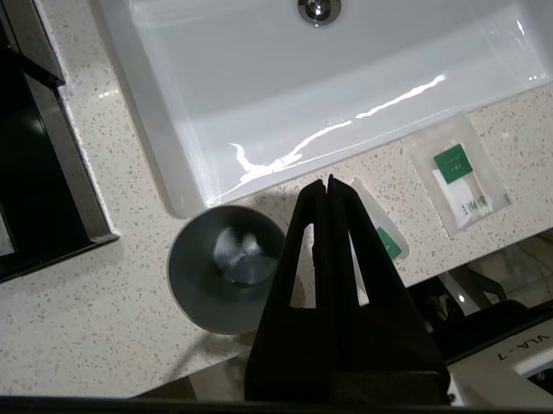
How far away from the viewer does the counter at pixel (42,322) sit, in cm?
33.3
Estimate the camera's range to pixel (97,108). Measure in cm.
34.8
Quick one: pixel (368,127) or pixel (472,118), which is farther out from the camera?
pixel (368,127)
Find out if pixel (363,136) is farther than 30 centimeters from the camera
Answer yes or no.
Yes
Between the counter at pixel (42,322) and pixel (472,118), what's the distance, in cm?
42.7
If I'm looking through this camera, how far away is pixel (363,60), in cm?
50.0
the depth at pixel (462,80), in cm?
48.6
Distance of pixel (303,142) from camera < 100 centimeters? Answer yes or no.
Yes
